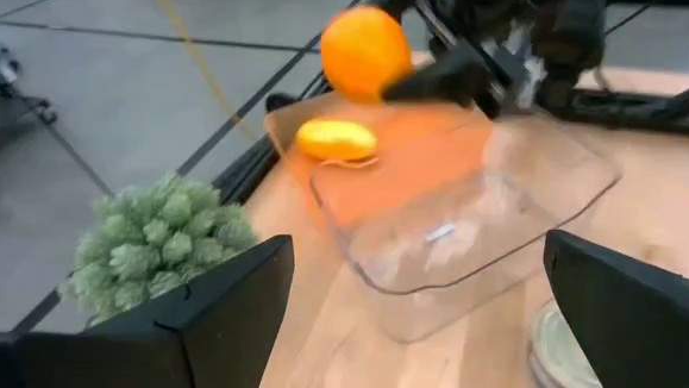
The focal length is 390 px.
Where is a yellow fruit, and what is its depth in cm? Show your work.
Pixel: (337, 142)
Opposite edges: (295, 138), (377, 145)
Span in pixels = √((377 − 295)² + (145 − 138)²) = 82 px
Real span ≈ 11.0 cm
Depth = focal length × real span / span in pixels = 390 × 11.0 / 82 = 52.3 cm
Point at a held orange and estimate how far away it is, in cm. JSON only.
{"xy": [364, 50], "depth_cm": 27.6}
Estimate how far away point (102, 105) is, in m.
2.36
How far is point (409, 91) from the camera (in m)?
0.28
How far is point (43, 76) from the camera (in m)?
2.71
